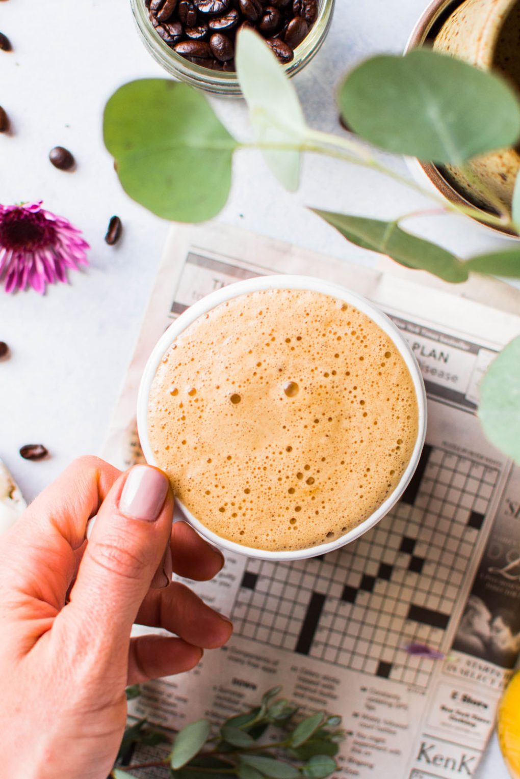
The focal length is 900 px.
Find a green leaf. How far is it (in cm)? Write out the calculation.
Pixel: (270, 106)
Edges: (247, 29), (295, 189)
Apparent span = sqrt((295 - 247)^2 + (189 - 29)^2) = 167 px
Physical span: about 3.9 cm
Depth = focal length * physical span / apparent span = 900 * 3.9 / 167 = 21.0 cm
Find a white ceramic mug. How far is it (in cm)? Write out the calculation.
Pixel: (284, 284)
Edges: (216, 291), (366, 530)
Apparent span = sqrt((366 - 216)^2 + (530 - 291)^2) = 282 px
Physical span: about 9.5 cm
Depth = focal length * physical span / apparent span = 900 * 9.5 / 282 = 30.3 cm
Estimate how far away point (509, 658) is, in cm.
38.1
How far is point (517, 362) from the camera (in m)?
0.217
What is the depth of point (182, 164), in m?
0.219
